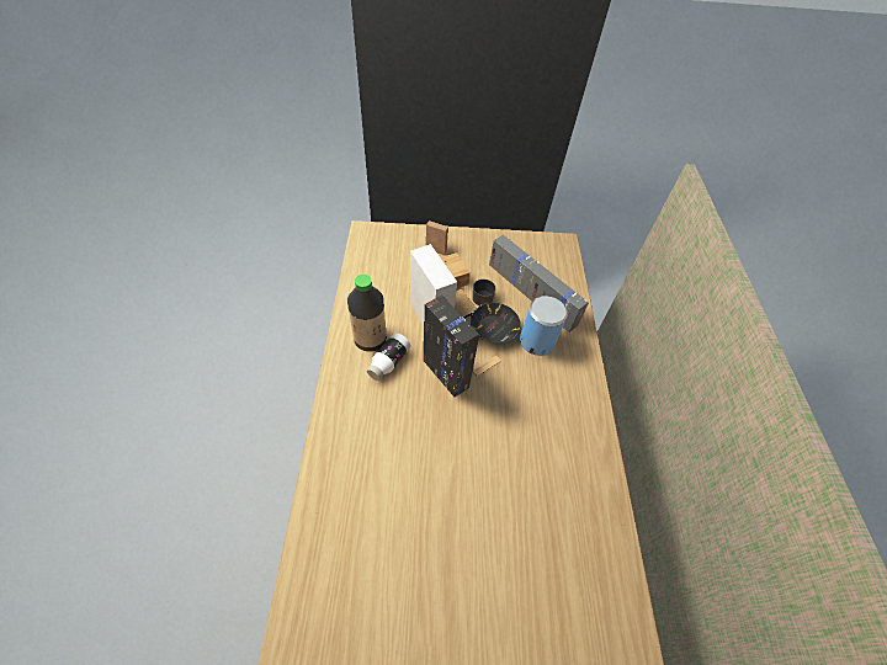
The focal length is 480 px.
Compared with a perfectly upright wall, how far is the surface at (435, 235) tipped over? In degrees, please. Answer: 0
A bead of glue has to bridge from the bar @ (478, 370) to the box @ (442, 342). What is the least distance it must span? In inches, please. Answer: 1
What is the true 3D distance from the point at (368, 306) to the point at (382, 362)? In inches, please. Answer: 5
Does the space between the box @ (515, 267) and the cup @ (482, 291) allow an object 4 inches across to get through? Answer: no
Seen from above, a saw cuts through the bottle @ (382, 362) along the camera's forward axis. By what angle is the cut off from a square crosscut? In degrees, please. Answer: 59
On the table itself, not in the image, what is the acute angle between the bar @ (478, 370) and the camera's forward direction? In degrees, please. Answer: 49
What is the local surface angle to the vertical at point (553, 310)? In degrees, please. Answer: 90
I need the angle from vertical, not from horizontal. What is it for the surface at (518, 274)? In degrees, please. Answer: 0
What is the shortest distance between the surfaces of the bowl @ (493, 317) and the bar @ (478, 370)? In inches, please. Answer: 1
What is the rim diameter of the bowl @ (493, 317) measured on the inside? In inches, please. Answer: 4
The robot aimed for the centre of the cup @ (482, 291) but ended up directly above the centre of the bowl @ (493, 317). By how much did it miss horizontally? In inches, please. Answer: 4
